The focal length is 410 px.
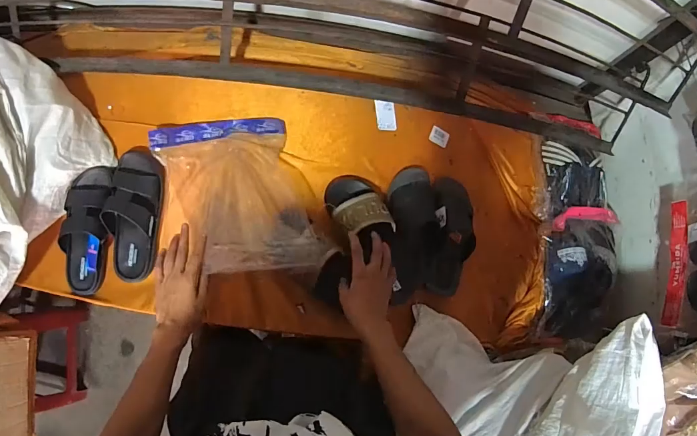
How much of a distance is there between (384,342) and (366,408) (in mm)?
101

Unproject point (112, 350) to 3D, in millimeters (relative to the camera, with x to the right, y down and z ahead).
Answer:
(-856, 510, 1288)

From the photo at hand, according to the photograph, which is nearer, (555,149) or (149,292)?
(149,292)

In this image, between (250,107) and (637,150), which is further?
(637,150)

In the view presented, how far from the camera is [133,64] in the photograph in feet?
2.366

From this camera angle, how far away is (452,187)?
0.897 metres

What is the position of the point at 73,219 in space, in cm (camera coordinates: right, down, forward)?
(-54.8, 0.8, 69.2)

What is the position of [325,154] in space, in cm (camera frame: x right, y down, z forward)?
(-4.8, -13.6, 87.6)

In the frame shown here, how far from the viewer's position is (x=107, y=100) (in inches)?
31.45

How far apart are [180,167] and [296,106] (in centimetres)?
28.8

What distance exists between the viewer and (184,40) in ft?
2.787

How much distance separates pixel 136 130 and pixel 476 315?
85.6cm

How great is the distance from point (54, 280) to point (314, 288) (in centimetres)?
54.1

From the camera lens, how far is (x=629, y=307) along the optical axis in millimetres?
905

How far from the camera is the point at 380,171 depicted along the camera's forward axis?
882mm

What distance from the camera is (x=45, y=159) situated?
63.2 centimetres

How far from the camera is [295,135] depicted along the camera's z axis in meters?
0.866

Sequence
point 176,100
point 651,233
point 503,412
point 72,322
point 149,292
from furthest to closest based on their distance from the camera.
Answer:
point 72,322 > point 651,233 > point 176,100 > point 149,292 > point 503,412

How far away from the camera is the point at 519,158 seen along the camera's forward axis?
983 millimetres

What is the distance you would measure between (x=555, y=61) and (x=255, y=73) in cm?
58.8

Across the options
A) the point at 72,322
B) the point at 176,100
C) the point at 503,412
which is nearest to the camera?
the point at 503,412

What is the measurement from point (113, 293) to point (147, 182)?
0.236m

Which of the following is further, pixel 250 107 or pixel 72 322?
pixel 72 322
